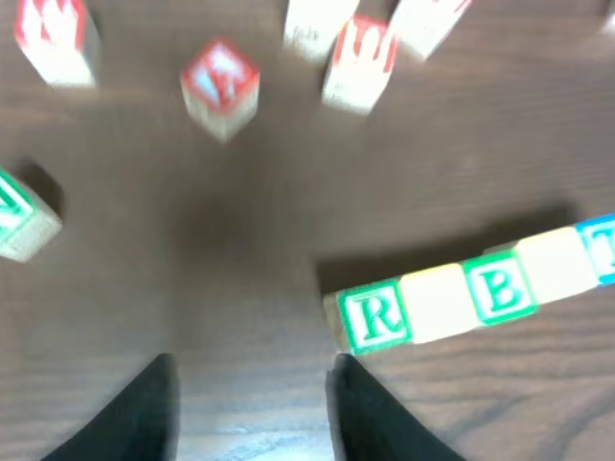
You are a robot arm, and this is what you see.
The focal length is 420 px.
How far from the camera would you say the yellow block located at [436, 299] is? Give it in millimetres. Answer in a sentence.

The yellow block located at [436, 299] is at a depth of 187 mm.

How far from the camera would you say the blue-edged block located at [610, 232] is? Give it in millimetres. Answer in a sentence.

The blue-edged block located at [610, 232] is at a depth of 197 mm.

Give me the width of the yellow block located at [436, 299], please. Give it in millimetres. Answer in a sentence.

The breadth of the yellow block located at [436, 299] is about 31 mm.

